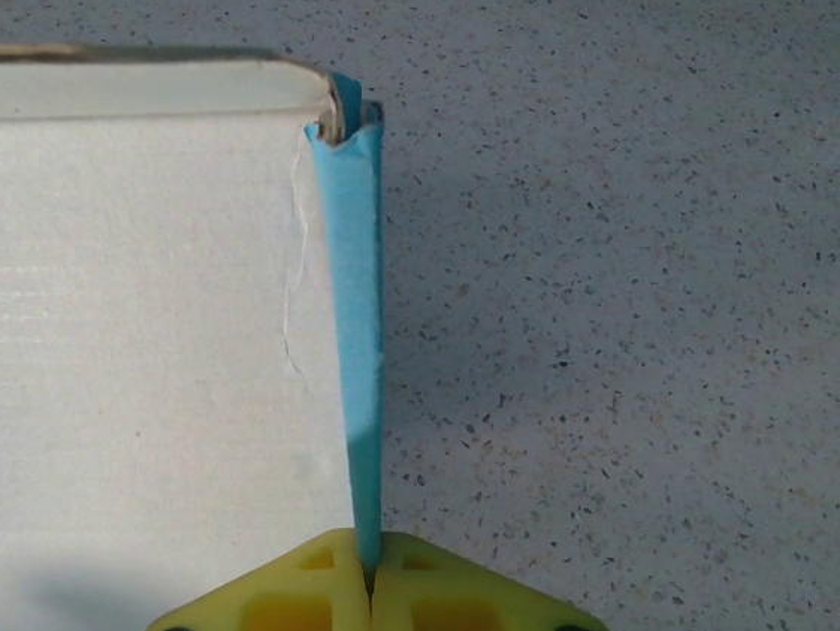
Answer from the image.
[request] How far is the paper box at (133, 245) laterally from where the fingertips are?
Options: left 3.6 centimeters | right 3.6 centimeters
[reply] left 3.6 centimeters
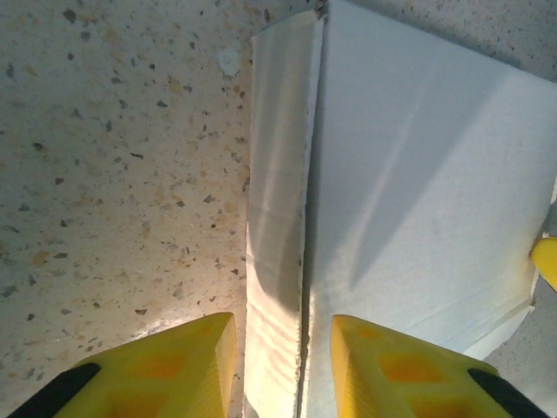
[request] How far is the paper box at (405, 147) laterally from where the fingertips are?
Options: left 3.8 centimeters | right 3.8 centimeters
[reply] right 3.8 centimeters
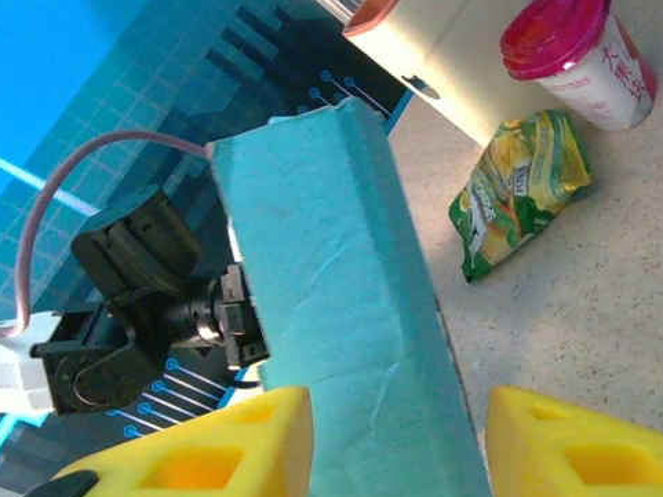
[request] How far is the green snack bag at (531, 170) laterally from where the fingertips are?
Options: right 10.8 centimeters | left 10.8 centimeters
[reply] right 10.8 centimeters
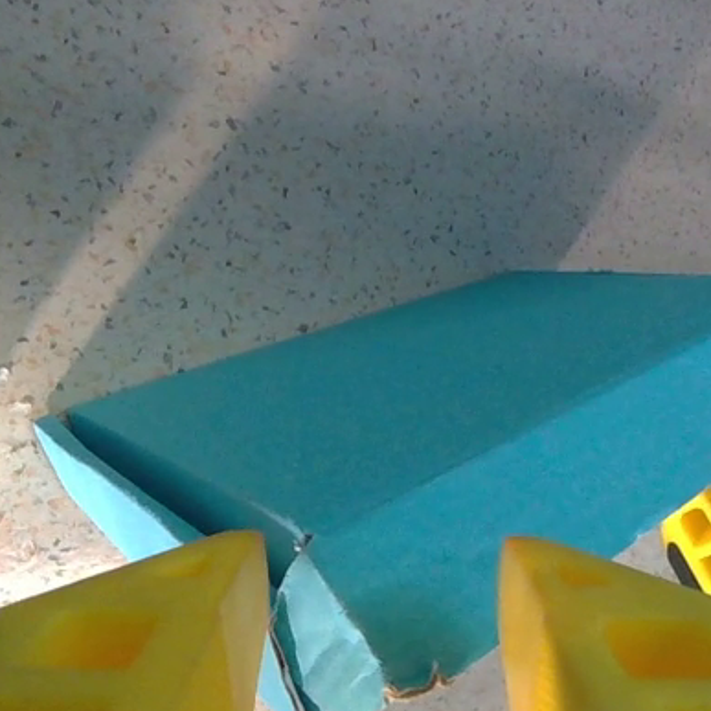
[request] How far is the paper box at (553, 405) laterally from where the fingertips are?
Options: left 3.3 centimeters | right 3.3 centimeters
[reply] right 3.3 centimeters
